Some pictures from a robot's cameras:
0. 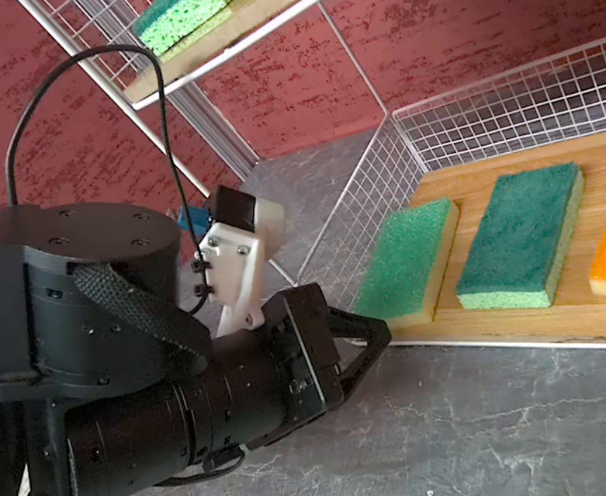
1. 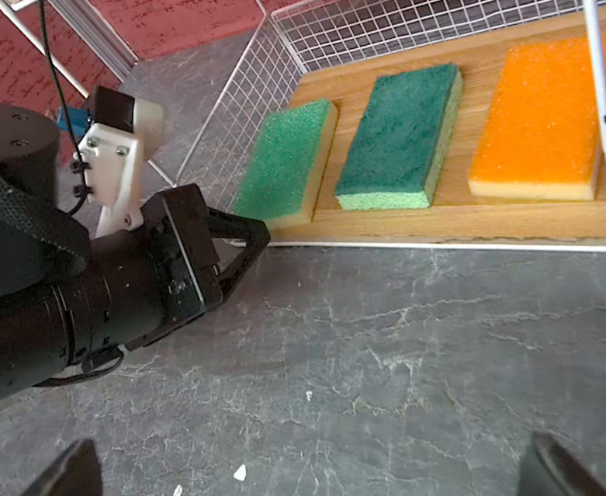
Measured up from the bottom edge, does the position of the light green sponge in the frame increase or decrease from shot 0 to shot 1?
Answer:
increase
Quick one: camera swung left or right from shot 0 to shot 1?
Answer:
right
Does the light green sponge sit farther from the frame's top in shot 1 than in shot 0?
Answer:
no
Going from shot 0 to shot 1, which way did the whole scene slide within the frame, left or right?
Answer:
left
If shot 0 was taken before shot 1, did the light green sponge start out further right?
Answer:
yes
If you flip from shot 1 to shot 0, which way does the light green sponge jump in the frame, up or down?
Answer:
down
